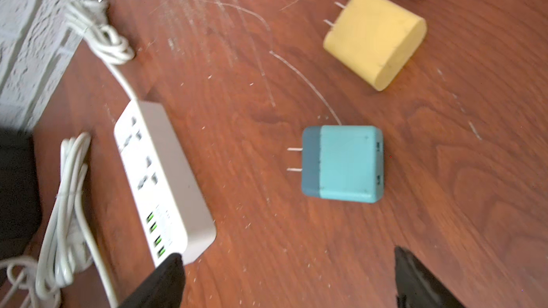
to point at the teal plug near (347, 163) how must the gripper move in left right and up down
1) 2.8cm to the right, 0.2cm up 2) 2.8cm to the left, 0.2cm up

1)

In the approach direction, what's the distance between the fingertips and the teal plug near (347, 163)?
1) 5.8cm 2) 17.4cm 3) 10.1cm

1)

